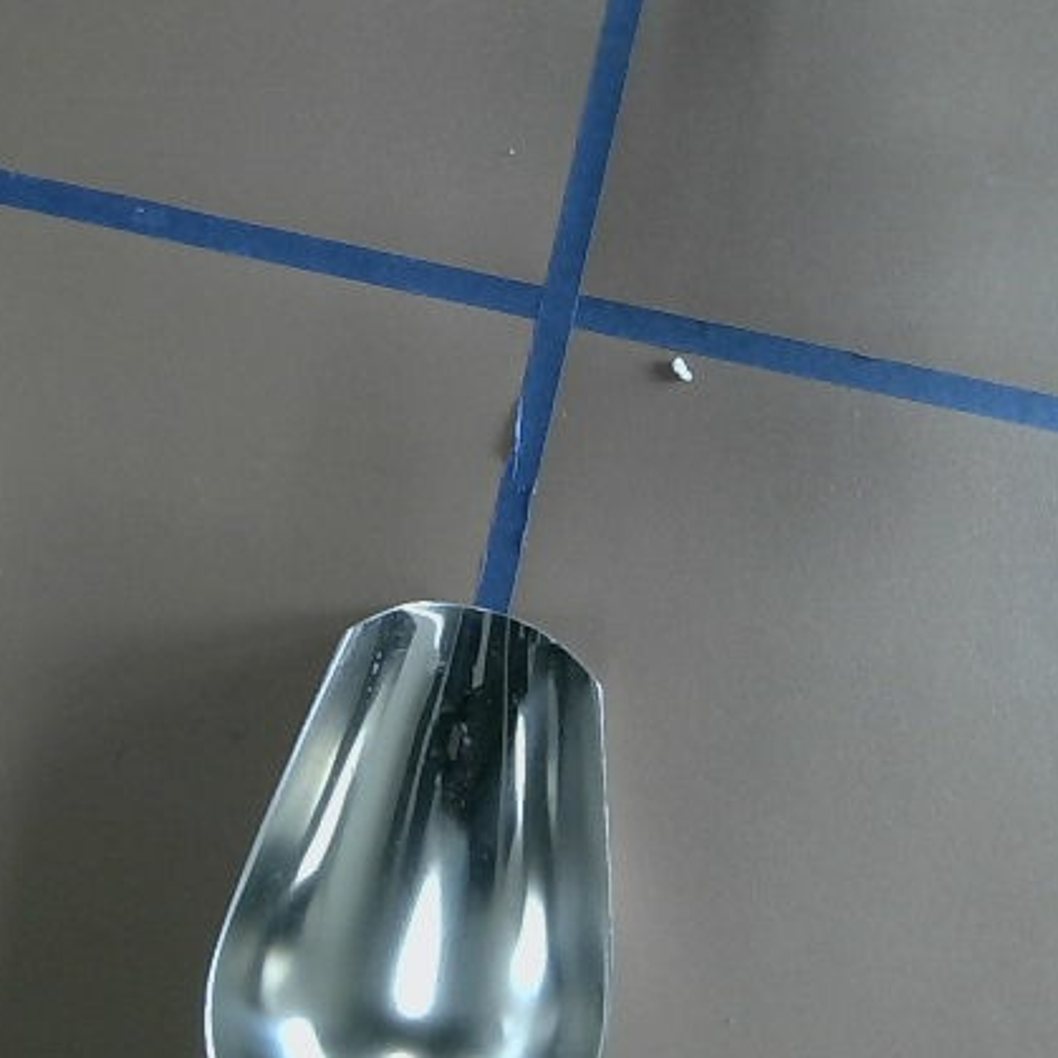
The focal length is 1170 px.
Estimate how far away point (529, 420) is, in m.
0.334
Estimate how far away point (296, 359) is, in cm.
33.4
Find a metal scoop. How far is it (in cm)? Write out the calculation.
Position in the image: (407, 970)
Endpoints: (248, 863), (607, 863)
Span in the image = 607 - 248 = 359 px
Real span ~ 9.3 cm
Distance from the camera = focal length * real span / span in the image = 1170 * 9.3 / 359 = 30.3 cm
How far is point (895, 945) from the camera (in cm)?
32.6
